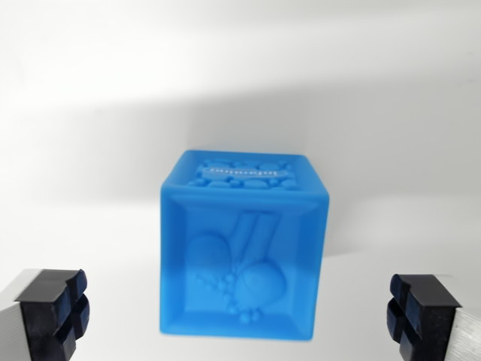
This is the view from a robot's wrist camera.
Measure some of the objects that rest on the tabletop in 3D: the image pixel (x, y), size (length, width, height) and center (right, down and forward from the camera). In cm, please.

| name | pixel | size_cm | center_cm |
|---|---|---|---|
| blue rubber cube | [243, 233] | [5.3, 5.1, 5.1] | [0.1, 2.0, 14.7] |

